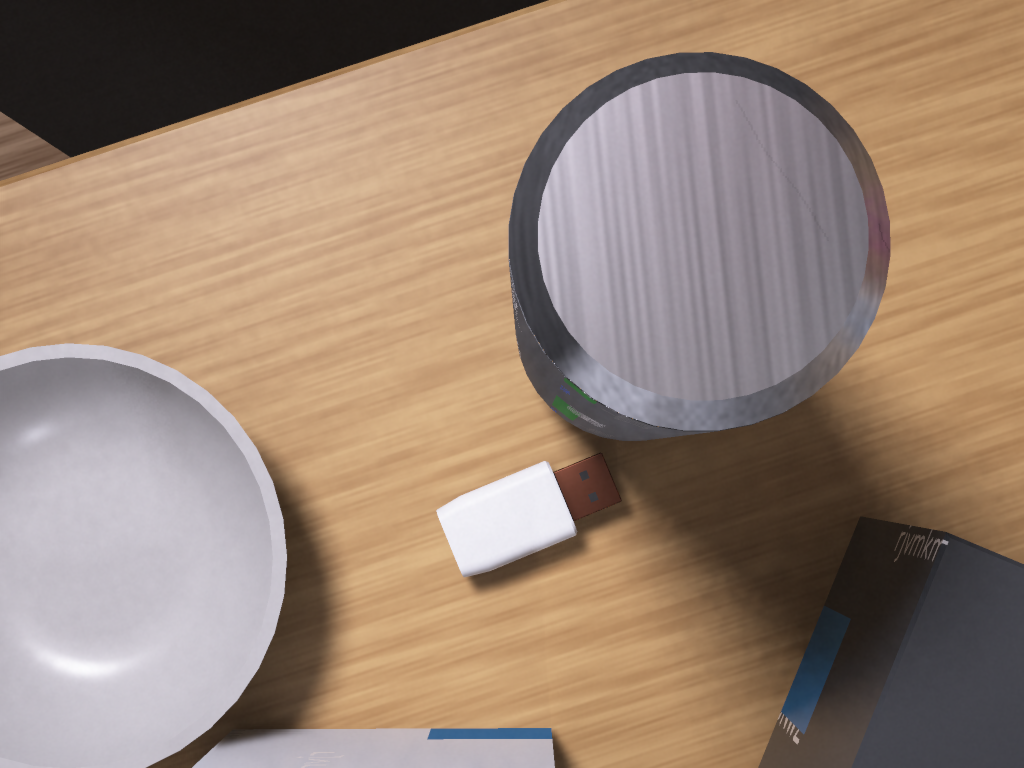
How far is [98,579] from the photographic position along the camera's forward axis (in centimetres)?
31.6

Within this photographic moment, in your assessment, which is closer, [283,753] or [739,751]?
[283,753]

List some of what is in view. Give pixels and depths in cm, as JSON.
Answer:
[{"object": "bowl", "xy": [126, 559], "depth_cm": 31.6}]

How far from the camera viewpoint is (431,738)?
0.306m

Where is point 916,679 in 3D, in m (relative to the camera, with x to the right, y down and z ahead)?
(0.073, 0.054, 0.251)

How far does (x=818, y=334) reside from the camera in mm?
187

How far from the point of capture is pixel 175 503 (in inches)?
12.47

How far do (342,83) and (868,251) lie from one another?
17.2cm

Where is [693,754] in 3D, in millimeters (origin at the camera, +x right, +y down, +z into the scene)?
(42, 85, 317)

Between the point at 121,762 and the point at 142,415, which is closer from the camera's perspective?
the point at 121,762

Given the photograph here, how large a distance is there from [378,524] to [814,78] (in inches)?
5.73

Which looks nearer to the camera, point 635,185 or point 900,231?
point 635,185

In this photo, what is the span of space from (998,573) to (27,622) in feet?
0.689

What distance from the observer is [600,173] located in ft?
0.619

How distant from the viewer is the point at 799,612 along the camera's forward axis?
0.318 metres

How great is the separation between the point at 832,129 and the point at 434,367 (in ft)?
0.491

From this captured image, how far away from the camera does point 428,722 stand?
318 millimetres

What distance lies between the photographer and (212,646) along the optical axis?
12.15 inches
